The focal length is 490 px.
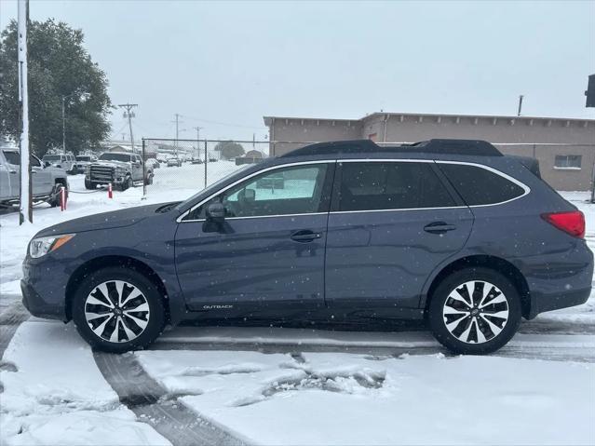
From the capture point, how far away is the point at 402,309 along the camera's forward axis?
4.06m

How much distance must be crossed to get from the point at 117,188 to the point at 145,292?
2170cm

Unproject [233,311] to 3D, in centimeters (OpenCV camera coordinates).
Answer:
(-53, 73, 404)

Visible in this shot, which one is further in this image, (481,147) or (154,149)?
(154,149)

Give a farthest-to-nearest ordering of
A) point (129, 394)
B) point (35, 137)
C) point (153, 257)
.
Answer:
point (35, 137), point (153, 257), point (129, 394)

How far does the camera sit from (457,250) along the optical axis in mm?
3950

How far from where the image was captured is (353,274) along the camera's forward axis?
3964mm

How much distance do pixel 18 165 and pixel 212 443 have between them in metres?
13.4

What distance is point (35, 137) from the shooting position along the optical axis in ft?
135

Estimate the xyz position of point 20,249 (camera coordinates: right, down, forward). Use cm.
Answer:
(-490, 46, 861)

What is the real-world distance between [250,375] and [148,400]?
75 centimetres

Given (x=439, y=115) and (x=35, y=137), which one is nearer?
(x=439, y=115)

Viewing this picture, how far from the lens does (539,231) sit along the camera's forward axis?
399 centimetres

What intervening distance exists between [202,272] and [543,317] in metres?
3.70

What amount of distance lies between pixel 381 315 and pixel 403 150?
1427 mm

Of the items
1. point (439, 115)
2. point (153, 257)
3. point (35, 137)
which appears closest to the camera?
point (153, 257)

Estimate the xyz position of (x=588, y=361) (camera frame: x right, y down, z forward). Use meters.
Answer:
(2.40, 1.15, 4.01)

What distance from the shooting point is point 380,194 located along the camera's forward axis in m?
4.09

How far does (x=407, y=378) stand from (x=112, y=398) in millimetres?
2089

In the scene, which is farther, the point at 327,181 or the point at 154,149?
the point at 154,149

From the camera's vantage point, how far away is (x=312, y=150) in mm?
4215

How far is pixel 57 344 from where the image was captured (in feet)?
13.9

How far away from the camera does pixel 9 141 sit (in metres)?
39.3
